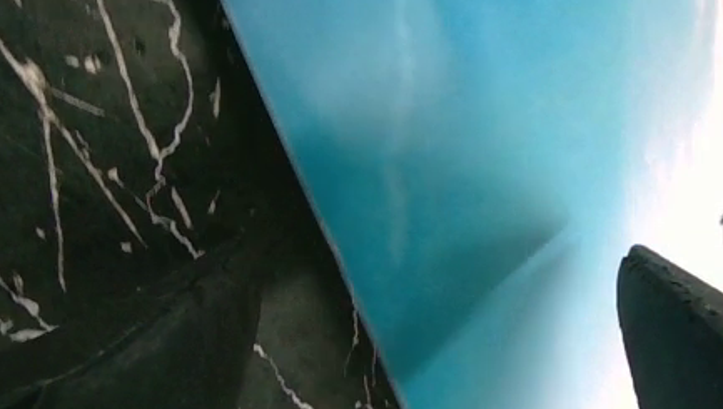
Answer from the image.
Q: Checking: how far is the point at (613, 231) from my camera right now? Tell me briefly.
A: The point at (613, 231) lies at roughly 7.3 inches from the camera.
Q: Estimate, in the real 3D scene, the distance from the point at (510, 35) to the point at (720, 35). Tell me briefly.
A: The distance from the point at (510, 35) to the point at (720, 35) is 2.5 inches.
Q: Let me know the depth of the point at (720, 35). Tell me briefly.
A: The point at (720, 35) appears at a camera distance of 6.9 inches.
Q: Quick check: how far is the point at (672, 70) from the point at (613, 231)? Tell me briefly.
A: distance from the point at (672, 70) to the point at (613, 231) is roughly 1.7 inches
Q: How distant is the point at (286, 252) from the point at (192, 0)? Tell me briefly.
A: The straight-line distance between the point at (192, 0) and the point at (286, 252) is 2.3 inches.
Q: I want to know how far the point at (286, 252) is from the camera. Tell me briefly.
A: In camera coordinates, the point at (286, 252) has a depth of 6.6 inches.
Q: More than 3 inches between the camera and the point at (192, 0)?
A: yes
